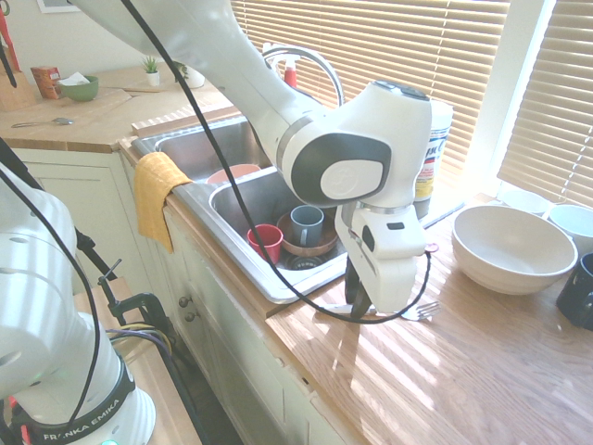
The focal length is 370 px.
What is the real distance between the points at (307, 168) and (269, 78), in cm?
12.9
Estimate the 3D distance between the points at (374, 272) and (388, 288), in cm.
3.5
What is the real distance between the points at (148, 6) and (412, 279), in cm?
36.8
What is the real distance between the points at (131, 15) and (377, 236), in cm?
31.1
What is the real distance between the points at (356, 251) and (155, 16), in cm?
37.3
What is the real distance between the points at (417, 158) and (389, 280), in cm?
14.2
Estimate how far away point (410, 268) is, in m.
0.429
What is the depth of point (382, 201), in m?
0.430
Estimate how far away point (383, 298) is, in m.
0.436
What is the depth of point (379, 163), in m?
0.374
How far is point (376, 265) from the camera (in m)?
0.431
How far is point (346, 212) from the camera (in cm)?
47.2
